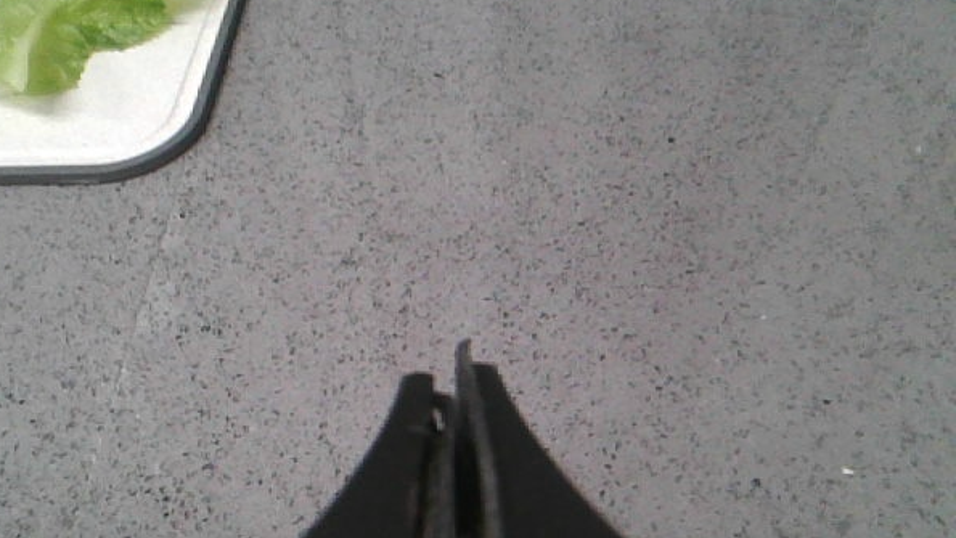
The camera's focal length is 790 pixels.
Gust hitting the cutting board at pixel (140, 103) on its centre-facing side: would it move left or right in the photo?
left
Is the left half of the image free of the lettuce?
no
